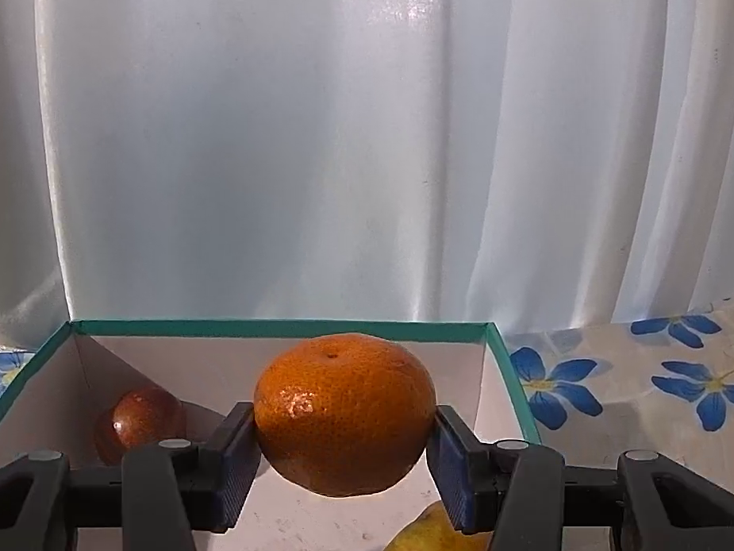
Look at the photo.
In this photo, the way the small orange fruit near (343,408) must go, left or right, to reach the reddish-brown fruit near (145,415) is left.
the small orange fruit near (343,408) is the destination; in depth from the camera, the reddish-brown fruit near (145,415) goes closer
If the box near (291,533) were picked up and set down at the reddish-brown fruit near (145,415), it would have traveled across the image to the left.
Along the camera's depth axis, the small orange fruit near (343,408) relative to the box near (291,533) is closer.
